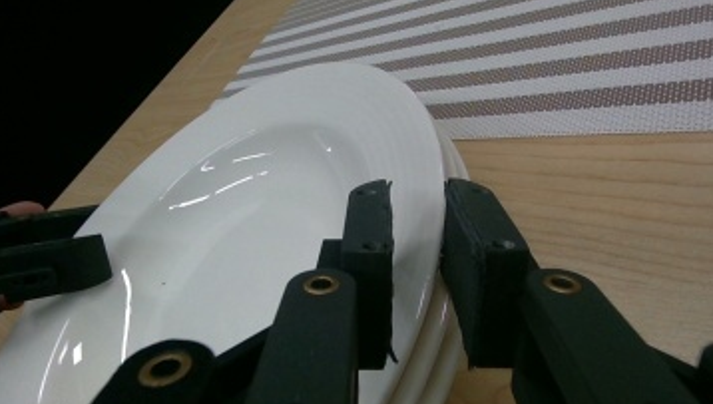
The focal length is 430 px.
depth of the point at 614,24
Roughly is fine. Spell it out.
Answer:
Eight inches
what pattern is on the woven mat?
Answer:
grey-brown and white stripes
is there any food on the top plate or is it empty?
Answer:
The top plate is empty.
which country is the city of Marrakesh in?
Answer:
Morocco
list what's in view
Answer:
stacked white plates, striped placemat, wooden table, black gripper jaws
